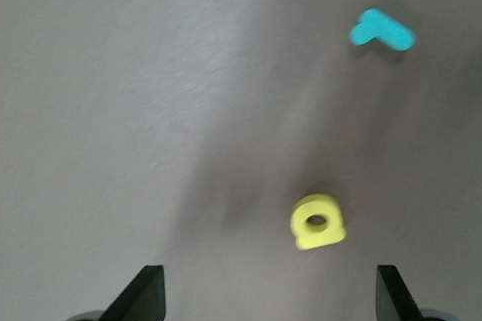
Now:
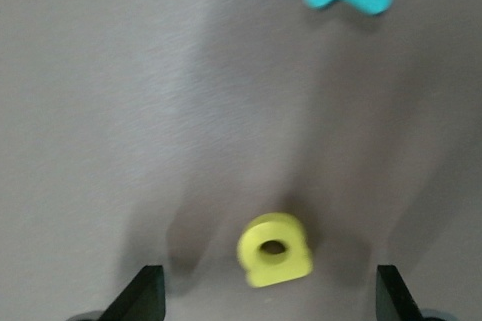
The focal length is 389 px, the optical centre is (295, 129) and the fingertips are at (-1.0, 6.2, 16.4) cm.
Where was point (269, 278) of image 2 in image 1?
[313, 242]
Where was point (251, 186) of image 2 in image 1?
[295, 168]
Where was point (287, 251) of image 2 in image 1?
[327, 222]
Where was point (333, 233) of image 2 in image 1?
[363, 211]
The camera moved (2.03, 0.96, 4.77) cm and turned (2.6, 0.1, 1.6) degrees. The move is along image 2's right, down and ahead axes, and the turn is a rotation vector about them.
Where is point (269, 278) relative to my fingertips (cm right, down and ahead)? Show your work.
Match in image 1: (313, 242)
Lens distortion: small
Without the rotation = (313, 242) rotated by (-2.6, -0.1, -1.6) degrees = (316, 261)
Parallax in x = 316 - 269 = 47 px
Pixels from centre = 316 - 295 = 21 px
Depth = (focal length × move right - pixels from centre × move ahead) / parallax = (389 × 2.03 - 21 × 4.77) / 47 = (789.67 - 100.17) / 47 = 689.5 / 47 = 14.7 cm
Right of the camera = (x - centre x) × depth / focal length = (269 - 295) × 14.7 / 389 = -1.0 cm
Down from the camera = (y - centre y) × depth / focal length = (278 - 129) × 14.7 / 389 = 5.6 cm
From the fingertips = (right, down, depth) - fingertips = (-1.0, 5.6, 14.7) - (-1.0, 6.2, 16.4) = (0.0, -0.6, -1.7) cm
Between the fingers? yes
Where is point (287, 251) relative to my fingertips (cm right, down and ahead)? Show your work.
Match in image 1: (327, 222)
Lens distortion: small
Without the rotation = (327, 222) rotated by (-2.6, -0.1, -1.6) degrees = (330, 240)
Parallax in x = 330 - 287 = 43 px
Pixels from centre = 330 - 295 = 35 px
Depth = (focal length × move right - pixels from centre × move ahead) / parallax = (389 × 2.03 - 35 × 4.77) / 43 = (789.67 - 166.95) / 43 = 622.72 / 43 = 14.5 cm
Right of the camera = (x - centre x) × depth / focal length = (287 - 295) × 14.5 / 389 = -0.3 cm
Down from the camera = (y - centre y) × depth / focal length = (251 - 129) × 14.5 / 389 = 4.5 cm
From the fingertips = (right, down, depth) - fingertips = (-0.3, 4.5, 14.5) - (-1.0, 6.2, 16.4) = (0.7, -1.7, -1.9) cm
Between the fingers? maybe
